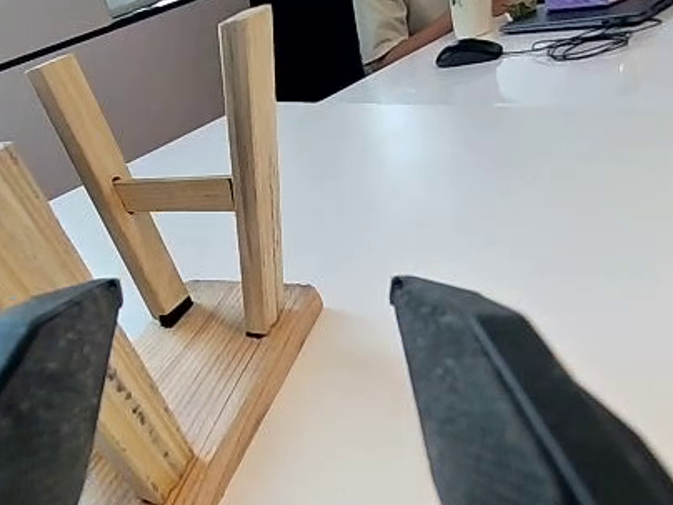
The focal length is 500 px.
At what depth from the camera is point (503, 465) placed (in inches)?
2.55

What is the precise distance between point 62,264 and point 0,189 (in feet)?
0.112

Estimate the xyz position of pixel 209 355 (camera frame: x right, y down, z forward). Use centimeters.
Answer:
(-8.8, 7.1, 33.9)

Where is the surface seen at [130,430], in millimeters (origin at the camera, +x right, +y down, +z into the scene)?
(-91, 79, 215)

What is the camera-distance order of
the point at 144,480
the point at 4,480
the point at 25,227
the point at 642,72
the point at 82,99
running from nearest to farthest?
the point at 4,480 < the point at 25,227 < the point at 144,480 < the point at 82,99 < the point at 642,72

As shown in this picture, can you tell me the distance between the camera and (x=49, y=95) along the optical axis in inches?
11.61

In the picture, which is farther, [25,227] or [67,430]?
[25,227]

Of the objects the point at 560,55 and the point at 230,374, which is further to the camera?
the point at 560,55

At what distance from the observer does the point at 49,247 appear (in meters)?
0.173

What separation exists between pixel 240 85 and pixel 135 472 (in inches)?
7.55

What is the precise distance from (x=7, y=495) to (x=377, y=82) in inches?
37.04

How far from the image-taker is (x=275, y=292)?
0.326 meters

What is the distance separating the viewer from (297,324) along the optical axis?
13.87 inches

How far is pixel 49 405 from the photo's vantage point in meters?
0.068

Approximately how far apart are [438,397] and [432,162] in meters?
0.537

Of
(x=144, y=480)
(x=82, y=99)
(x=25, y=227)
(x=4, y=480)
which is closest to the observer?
(x=4, y=480)

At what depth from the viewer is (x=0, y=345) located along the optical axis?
0.207 ft

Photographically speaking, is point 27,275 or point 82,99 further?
point 82,99

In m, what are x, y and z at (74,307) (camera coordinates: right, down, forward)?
(-0.043, 0.009, 0.079)

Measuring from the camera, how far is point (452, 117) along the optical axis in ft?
2.300

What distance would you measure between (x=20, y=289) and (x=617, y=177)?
0.474 metres

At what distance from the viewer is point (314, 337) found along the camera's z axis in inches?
14.66
